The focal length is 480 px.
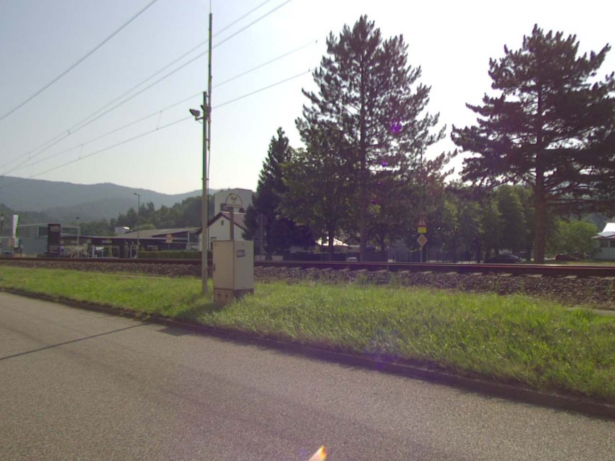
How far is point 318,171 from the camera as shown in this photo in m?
33.9

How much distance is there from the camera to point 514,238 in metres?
65.1

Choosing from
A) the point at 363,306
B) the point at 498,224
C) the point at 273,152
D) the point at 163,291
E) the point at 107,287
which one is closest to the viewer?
the point at 363,306

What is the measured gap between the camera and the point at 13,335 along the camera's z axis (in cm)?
883

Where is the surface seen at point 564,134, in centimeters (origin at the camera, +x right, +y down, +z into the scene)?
(1255, -455, 2246)

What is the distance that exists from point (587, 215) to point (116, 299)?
23.9 metres

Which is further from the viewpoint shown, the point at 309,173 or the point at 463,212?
the point at 463,212

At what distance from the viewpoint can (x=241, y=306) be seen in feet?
30.4

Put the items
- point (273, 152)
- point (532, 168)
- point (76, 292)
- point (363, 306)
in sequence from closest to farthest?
point (363, 306) < point (76, 292) < point (532, 168) < point (273, 152)

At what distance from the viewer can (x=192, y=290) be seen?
12257 millimetres

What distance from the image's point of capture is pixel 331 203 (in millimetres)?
36417

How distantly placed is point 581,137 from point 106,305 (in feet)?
65.3

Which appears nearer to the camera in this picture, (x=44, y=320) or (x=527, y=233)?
(x=44, y=320)

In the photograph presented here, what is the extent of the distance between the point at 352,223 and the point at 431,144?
32.2ft

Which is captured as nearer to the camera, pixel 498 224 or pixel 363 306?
pixel 363 306

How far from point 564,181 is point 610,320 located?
19507 millimetres

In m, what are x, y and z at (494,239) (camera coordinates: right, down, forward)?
(24.40, 1.21, 60.73)

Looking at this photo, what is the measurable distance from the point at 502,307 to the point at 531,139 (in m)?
18.7

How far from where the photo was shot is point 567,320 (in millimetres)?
5472

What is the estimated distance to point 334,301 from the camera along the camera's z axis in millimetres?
8198

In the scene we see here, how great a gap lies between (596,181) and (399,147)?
12.8m

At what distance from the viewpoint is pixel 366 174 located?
30.7 meters

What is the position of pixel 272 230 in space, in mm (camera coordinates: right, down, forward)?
(-3221, 49, 46459)
